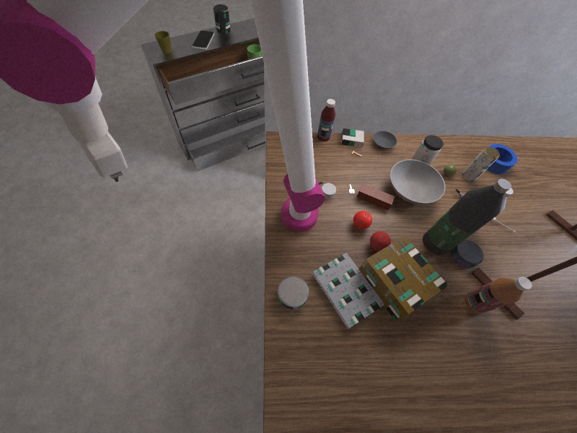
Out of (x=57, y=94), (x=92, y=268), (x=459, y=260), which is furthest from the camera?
(x=92, y=268)

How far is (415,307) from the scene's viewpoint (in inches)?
28.12

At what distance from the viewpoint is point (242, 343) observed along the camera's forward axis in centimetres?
133.4

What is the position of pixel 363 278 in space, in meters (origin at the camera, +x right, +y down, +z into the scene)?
(0.218, 0.180, 0.814)

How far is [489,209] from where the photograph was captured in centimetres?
68.1

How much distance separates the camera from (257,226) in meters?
1.66

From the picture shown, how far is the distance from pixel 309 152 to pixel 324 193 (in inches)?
13.44

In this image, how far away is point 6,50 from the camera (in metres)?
0.29

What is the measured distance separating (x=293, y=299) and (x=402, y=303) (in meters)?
0.28

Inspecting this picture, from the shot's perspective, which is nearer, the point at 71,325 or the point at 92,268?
the point at 71,325

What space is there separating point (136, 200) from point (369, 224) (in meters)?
1.43

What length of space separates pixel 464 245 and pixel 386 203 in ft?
0.86

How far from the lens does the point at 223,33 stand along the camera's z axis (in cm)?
148.9

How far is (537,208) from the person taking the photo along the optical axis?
100.8 centimetres

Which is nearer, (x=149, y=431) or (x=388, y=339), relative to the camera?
(x=388, y=339)

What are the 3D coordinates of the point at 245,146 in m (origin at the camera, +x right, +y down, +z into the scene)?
(-0.288, -0.467, 1.892)

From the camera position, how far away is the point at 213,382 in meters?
1.25
